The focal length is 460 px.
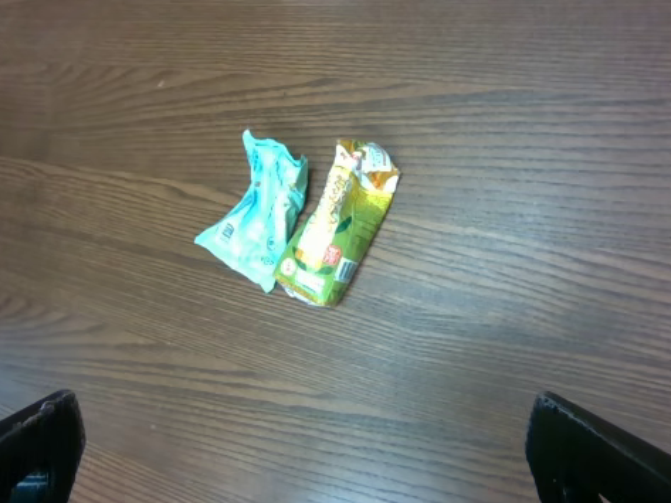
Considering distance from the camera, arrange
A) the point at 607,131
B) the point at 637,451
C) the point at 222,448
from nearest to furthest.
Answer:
the point at 637,451
the point at 607,131
the point at 222,448

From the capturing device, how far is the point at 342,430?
39.5 centimetres

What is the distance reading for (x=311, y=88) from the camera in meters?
0.44

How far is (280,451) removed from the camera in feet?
1.34

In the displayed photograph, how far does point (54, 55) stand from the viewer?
53.3 centimetres

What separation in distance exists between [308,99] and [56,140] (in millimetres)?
315

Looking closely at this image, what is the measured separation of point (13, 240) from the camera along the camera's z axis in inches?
20.43

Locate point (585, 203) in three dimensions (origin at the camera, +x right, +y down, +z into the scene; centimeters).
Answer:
(19.1, -3.7, 36.6)

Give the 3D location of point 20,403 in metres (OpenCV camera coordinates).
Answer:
(-0.355, 0.171, 0.491)

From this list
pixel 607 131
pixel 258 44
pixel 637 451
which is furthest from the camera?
pixel 258 44

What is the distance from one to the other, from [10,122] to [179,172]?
26.7 centimetres

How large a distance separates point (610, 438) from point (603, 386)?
32.2cm

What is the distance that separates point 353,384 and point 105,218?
1.045 feet

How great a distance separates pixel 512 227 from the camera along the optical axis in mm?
378

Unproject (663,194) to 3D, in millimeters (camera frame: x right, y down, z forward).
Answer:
(240, -42, 353)

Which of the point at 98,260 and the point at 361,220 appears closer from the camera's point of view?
the point at 361,220

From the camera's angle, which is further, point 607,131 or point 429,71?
point 429,71

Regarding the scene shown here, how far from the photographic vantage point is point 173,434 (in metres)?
0.44

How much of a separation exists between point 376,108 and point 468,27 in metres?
0.10

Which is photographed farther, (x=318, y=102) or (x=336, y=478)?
(x=318, y=102)

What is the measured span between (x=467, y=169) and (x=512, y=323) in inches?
5.13

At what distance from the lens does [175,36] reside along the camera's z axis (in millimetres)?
487

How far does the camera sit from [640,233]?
0.35m
